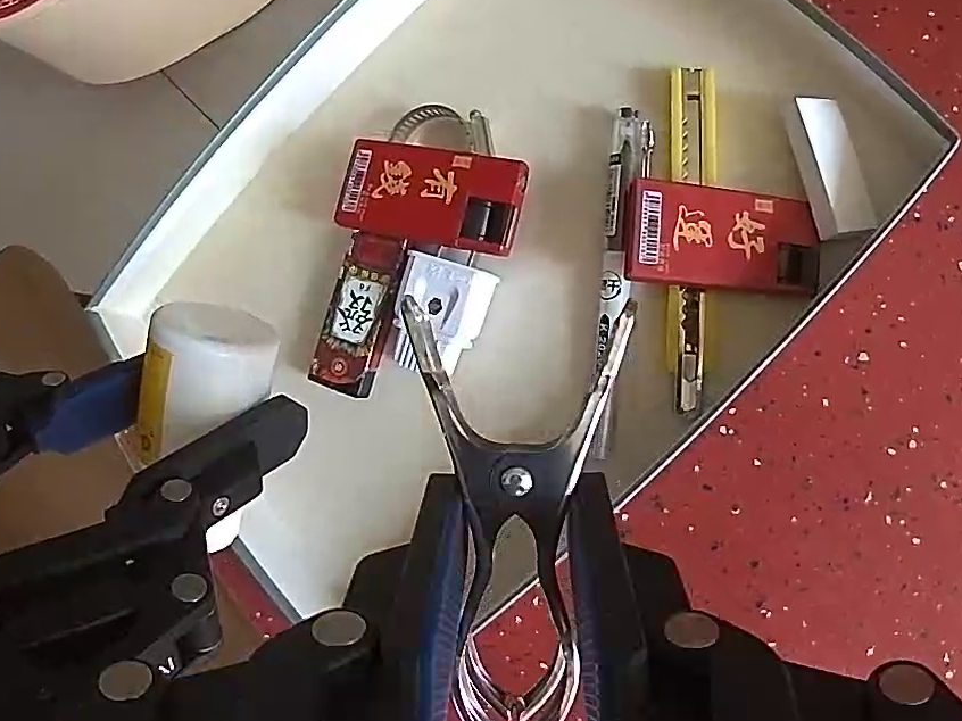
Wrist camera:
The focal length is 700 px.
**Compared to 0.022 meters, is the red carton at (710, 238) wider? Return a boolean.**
True

